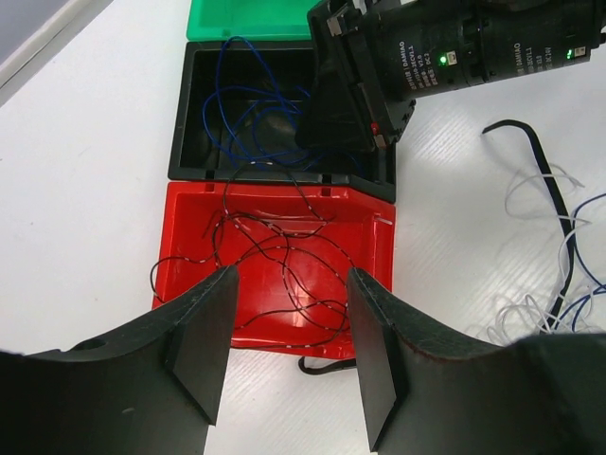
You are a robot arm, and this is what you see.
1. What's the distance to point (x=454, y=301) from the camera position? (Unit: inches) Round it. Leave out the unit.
13
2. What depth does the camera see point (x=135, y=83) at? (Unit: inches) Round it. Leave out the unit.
16
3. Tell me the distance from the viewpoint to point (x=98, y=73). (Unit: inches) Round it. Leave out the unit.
16
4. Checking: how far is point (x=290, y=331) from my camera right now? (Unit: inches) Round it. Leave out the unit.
13
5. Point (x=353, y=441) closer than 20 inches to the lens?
Yes
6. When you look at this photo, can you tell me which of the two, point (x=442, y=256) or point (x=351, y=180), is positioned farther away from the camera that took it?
point (x=442, y=256)
